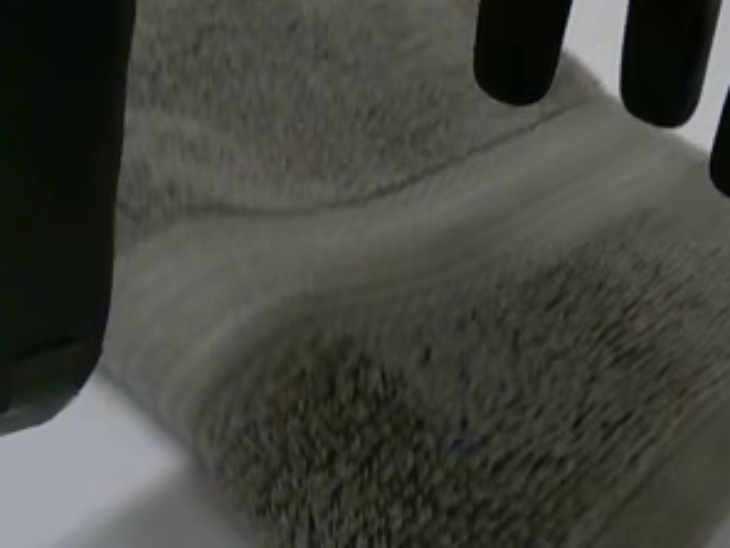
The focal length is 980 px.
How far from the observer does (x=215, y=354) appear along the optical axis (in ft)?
0.599

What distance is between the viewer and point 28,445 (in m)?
0.164

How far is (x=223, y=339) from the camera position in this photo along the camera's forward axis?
18.5 cm

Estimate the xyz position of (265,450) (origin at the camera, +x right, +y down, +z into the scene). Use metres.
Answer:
(-0.017, 0.031, 0.172)

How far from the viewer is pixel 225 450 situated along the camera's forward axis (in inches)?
6.72

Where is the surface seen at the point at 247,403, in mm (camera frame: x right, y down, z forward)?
(-20, 23, 178)

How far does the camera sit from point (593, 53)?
33.8 centimetres

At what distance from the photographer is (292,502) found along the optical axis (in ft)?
0.548

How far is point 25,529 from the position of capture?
15.3cm

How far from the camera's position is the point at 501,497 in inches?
6.96

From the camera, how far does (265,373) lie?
18.2 centimetres

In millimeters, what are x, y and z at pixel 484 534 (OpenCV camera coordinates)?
(21, 47, 170)
